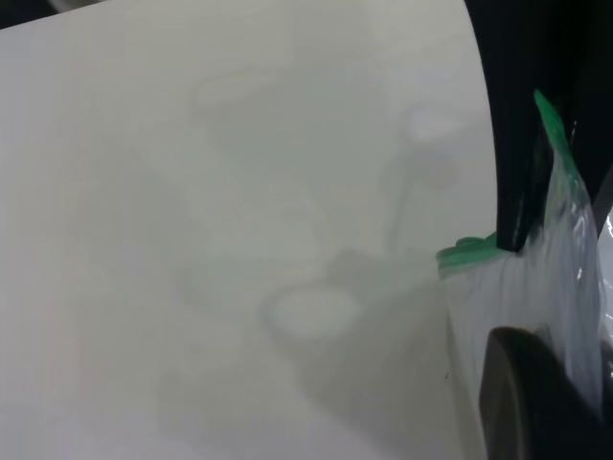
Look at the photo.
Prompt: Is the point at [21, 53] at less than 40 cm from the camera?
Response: no

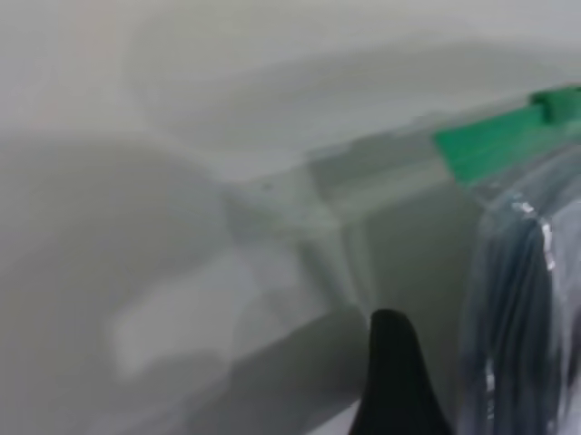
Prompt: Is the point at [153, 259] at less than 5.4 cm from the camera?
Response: no

